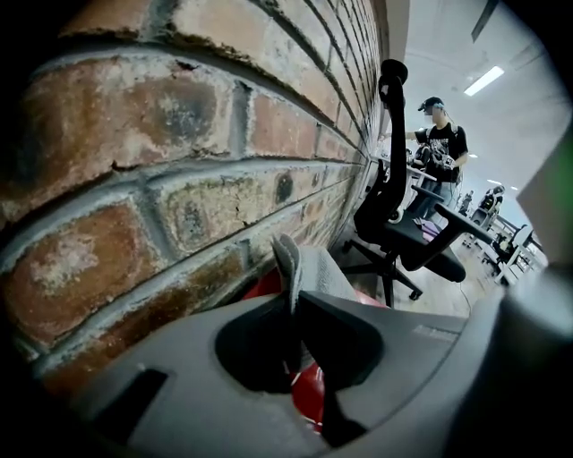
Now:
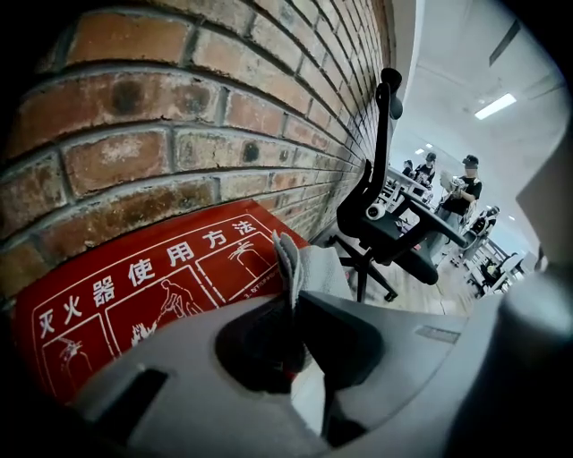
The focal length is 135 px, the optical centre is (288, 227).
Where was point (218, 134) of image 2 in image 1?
[241, 175]
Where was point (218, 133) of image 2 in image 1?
[239, 173]
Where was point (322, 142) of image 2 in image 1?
[344, 152]
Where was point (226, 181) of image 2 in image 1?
[256, 238]
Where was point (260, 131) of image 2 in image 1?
[294, 154]
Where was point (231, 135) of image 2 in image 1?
[260, 171]
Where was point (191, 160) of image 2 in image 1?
[201, 233]
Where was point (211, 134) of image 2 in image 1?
[229, 178]
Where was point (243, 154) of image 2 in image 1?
[276, 193]
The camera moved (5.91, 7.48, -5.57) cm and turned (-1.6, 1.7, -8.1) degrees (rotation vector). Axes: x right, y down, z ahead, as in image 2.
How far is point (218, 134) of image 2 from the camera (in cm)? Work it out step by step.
Match in image 1: (241, 175)
Lens distortion: too large to triangulate
Depth by eye ≈ 14.3 cm
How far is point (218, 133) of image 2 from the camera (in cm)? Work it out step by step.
Match in image 1: (239, 173)
Lens distortion: too large to triangulate
Depth by eye ≈ 14.1 cm
